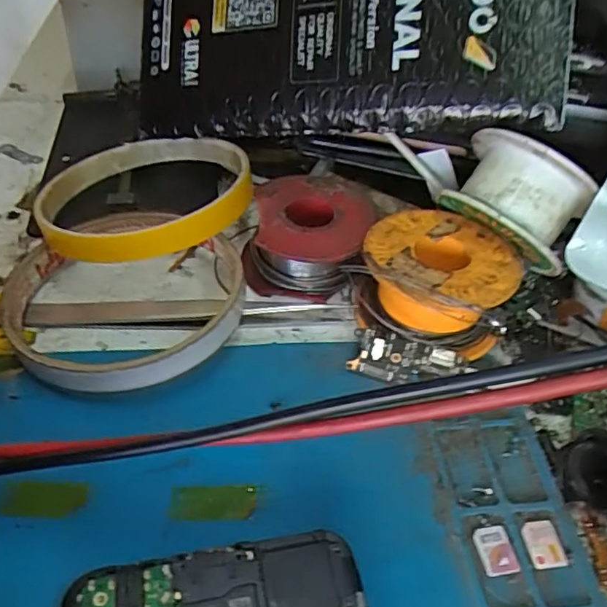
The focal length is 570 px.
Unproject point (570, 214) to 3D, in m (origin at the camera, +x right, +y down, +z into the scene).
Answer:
(0.092, -0.031, 0.199)

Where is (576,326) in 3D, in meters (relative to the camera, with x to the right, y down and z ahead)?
(0.101, 0.009, 0.214)

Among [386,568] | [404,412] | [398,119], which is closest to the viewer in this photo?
[404,412]

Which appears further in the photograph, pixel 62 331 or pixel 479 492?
pixel 62 331

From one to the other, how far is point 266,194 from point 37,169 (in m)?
0.127

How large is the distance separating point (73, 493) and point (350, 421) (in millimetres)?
90

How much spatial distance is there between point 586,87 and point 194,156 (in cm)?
16.2

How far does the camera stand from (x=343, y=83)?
0.222 m

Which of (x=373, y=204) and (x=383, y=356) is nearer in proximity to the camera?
(x=383, y=356)

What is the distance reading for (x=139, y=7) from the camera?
0.282 meters

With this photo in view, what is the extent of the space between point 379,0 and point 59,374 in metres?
0.174

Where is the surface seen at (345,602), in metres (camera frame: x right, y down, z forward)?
(0.010, 0.072, 0.138)

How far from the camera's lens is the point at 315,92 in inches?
8.90

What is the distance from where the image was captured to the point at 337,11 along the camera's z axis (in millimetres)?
220

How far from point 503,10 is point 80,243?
16.5cm

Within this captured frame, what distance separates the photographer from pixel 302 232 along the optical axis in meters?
0.209

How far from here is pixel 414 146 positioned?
242 mm

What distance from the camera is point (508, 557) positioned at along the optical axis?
153mm

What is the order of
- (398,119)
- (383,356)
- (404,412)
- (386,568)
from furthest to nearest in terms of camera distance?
(398,119), (383,356), (386,568), (404,412)

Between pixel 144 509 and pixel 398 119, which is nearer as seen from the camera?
pixel 144 509

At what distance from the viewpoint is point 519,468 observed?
0.174 m

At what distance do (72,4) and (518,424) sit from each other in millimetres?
283

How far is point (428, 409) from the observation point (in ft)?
0.364
